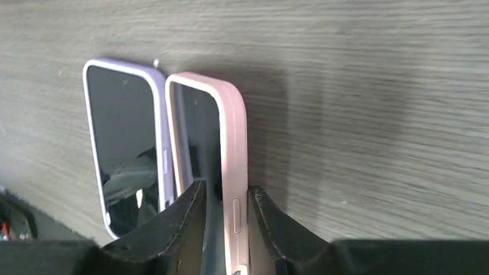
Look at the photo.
Need the left-right offset of the phone at (125, 93) wrt the fingertips. A rough figure will do. Roughly 7cm left for the phone at (125, 93).
Looking down the gripper's axis, how far ahead of the tips is the phone at (125, 93)? A rough figure will do. 8cm forward.
